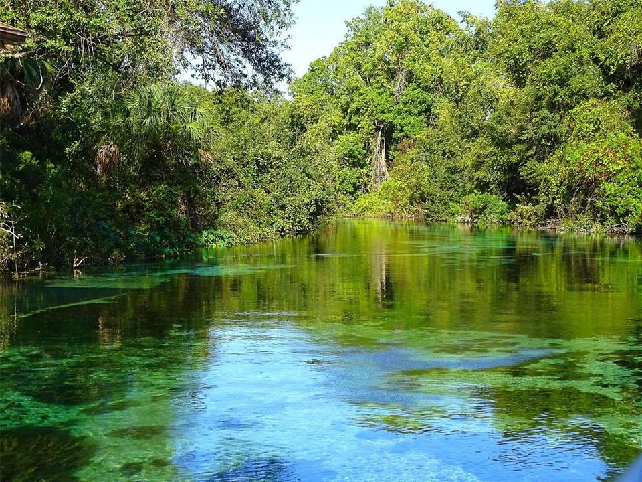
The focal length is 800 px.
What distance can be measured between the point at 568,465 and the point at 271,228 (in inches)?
900

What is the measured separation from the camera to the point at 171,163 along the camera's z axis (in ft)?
72.2

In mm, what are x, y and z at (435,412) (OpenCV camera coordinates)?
(907, 1365, 6348)

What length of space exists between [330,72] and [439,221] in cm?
2539

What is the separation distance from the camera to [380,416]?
6.28m

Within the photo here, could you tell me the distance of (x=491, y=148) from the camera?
3866cm

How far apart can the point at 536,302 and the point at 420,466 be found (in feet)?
25.6

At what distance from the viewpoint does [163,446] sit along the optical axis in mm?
5617

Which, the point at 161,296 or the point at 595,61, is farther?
the point at 595,61

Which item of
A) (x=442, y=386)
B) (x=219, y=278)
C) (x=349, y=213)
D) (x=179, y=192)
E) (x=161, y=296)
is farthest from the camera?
(x=349, y=213)

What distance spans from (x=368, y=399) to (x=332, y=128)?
5746 cm

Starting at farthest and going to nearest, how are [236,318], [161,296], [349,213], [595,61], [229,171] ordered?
1. [349,213]
2. [595,61]
3. [229,171]
4. [161,296]
5. [236,318]

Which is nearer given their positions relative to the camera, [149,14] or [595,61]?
[149,14]

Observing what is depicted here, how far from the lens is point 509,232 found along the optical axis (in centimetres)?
3216

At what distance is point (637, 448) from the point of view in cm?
549

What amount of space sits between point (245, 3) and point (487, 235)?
44.5ft

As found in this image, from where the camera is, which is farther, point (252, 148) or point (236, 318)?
point (252, 148)

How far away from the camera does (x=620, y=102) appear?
30188 millimetres

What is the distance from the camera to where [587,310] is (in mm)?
11750

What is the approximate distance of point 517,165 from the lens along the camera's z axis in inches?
1502

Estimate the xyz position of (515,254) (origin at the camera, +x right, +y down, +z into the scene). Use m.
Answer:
(5.29, 0.36, 21.73)

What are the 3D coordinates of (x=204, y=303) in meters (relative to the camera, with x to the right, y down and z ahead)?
(-1.82, 0.98, 12.52)

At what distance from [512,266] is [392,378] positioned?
11.5 metres
